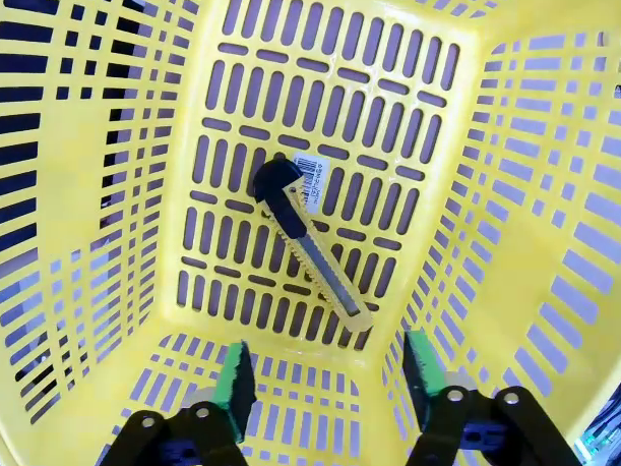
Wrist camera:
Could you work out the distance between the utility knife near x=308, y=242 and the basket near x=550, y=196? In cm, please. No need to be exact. Roughly 16 centimetres in a straight line.
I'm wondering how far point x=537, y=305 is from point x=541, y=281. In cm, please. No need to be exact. Somewhere around 1 centimetre.
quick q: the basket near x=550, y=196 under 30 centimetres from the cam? yes
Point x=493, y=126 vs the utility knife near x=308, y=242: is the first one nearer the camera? yes
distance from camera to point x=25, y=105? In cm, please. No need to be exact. Estimated at 11 centimetres.
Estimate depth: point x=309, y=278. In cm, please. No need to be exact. 28 centimetres.
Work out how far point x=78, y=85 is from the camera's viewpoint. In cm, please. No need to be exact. I'd estimate 13 centimetres.
